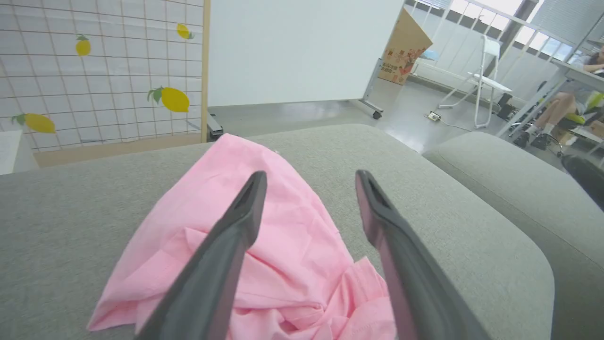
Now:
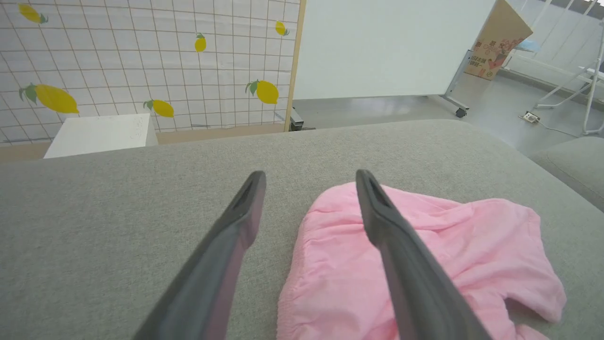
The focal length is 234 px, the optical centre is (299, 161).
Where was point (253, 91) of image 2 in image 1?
[157, 99]
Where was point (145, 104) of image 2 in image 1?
[14, 119]
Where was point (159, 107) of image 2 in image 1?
[34, 122]
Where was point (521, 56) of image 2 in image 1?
[425, 64]
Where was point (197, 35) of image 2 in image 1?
[78, 36]
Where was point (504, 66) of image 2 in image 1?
[412, 72]
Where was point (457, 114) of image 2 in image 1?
[374, 116]
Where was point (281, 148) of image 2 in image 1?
[160, 171]
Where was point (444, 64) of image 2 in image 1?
[359, 71]
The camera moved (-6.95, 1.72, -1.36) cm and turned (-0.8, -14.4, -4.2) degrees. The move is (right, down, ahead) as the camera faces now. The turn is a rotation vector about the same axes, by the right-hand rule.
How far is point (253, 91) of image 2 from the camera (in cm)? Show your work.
Match in image 1: (157, 99)
Lens distortion: small
Without the rotation = (157, 99) rotated by (0.8, 14.4, 4.2) degrees = (232, 95)
Parallax in x = 232 - 253 = -21 px
Pixels from centre = 232 - 299 = -67 px
Depth = (focal length · move right - pixels from centre · move ahead) / parallax = (234 · (-6.95) - (-67) · (-1.36)) / (-21) = (-1626.3 - 91.12) / (-21) = -1717.42 / (-21) = 81.8 cm
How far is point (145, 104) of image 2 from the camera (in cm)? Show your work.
Match in image 1: (14, 119)
Lens distortion: too large to triangulate
Depth ≈ 71.0 cm
